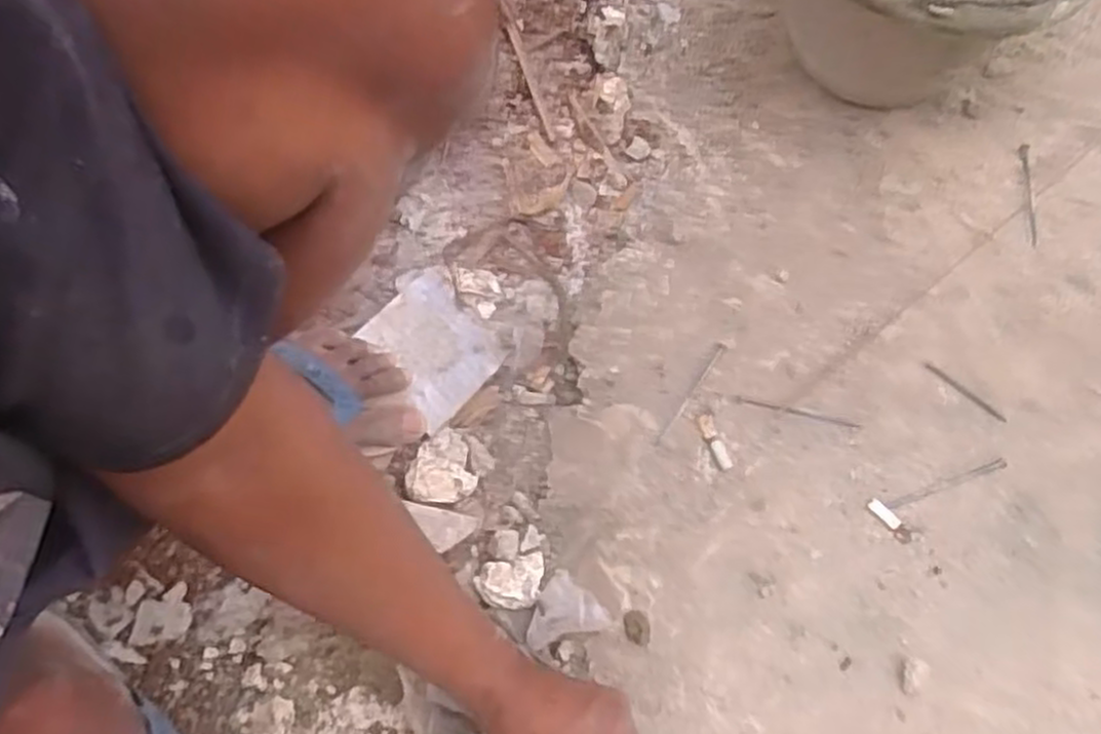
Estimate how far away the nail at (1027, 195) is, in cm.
72.6
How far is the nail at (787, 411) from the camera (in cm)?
66.0
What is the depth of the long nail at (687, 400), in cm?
65.2
